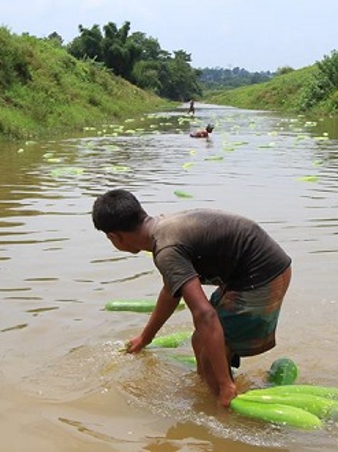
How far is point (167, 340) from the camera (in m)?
4.988
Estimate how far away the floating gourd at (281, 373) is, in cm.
434.4
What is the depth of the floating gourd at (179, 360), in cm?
473.8
